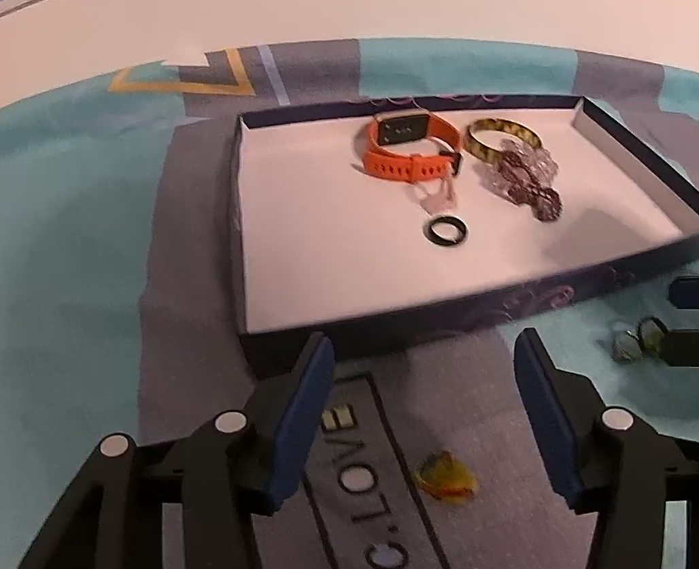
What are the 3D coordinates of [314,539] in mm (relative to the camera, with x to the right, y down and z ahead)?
(-16, 90, 129)

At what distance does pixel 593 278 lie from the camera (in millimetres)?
178

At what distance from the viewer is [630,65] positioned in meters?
0.39

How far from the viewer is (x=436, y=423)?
0.16 m

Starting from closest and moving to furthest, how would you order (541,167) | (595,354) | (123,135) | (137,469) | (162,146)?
(137,469), (595,354), (541,167), (162,146), (123,135)

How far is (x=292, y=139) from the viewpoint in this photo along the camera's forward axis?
286 mm

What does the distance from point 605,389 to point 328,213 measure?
176mm

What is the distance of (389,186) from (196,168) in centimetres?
13.7

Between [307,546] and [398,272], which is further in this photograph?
[398,272]

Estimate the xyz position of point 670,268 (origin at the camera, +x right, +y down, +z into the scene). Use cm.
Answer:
(19.2, -0.4, 19.9)

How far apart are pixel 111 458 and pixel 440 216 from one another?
206 millimetres

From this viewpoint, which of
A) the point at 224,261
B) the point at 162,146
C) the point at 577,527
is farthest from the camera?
the point at 162,146

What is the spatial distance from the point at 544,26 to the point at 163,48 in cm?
40.0

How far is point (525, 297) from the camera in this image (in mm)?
173

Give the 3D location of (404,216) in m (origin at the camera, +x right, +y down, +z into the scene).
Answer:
(0.031, -0.039, 0.238)

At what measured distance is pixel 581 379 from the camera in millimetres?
87

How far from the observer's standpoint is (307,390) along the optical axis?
0.10m

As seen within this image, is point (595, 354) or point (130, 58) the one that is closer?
point (595, 354)

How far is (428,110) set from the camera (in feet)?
0.92

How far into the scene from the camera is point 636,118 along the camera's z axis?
33.6cm

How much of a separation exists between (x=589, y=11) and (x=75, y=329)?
556 mm

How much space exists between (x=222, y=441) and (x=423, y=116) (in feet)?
0.87

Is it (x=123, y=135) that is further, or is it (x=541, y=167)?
(x=123, y=135)
